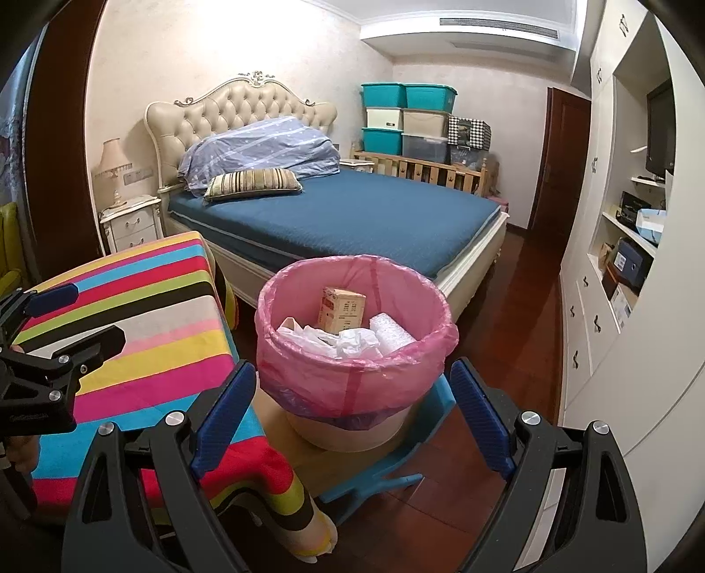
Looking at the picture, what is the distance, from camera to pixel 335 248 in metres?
0.804

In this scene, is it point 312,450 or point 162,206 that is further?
point 162,206

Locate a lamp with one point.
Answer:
(112, 167)

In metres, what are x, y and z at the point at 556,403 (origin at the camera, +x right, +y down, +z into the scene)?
(0.940, 0.533, 0.920)

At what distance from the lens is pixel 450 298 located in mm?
821

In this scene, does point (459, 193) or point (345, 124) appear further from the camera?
point (345, 124)

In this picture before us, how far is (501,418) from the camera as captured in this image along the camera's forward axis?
0.070 metres

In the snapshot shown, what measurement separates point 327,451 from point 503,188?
3744 mm

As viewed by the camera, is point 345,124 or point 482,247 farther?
point 345,124

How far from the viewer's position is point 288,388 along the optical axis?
0.814 ft

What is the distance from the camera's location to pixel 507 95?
239.7 cm

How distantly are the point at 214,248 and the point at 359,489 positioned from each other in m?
1.228

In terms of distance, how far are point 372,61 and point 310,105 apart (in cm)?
150.4

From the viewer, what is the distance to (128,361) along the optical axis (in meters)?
0.219

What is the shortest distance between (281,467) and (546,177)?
3623mm

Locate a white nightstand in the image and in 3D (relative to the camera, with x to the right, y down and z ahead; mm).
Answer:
(130, 222), at (-1438, -428, 1255)

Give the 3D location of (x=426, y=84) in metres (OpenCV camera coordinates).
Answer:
(0.804, -2.300, 2.323)

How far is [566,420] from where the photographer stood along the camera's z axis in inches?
27.87

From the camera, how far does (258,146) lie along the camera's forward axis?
5.317 feet
